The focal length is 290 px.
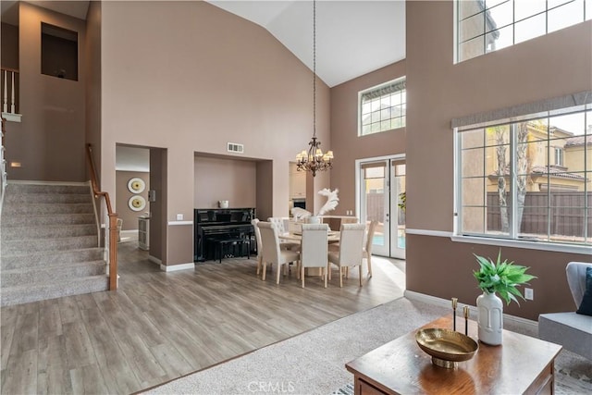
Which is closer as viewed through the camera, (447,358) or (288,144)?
(447,358)

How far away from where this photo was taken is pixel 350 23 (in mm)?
6129

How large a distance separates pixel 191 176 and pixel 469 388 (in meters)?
5.52

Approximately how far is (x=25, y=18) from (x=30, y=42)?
0.49m

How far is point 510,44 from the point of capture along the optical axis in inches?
127

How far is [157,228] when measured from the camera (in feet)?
19.8

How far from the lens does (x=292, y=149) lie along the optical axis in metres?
7.37

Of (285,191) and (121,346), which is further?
(285,191)

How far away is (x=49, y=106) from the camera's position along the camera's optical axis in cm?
638

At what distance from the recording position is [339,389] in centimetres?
206

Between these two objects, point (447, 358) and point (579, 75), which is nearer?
point (447, 358)

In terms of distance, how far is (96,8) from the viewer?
17.4 ft

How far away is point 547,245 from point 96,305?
16.9 feet

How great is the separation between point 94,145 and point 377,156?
5.88m

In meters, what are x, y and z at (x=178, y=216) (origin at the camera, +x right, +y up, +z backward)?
(-2.28, -0.36, -5.71)

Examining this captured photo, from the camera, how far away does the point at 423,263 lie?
12.8ft

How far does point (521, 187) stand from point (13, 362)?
5086 mm

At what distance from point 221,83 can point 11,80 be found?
14.3 feet

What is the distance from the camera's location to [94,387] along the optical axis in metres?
2.11

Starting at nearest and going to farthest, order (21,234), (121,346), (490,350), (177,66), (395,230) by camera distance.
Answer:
(490,350)
(121,346)
(21,234)
(177,66)
(395,230)

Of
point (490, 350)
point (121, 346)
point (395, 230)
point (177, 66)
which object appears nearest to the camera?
point (490, 350)

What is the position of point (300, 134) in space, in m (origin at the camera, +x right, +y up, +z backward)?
(0.11, 1.61, -7.52)

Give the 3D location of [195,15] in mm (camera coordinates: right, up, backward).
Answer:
(-2011, 3651, -5875)
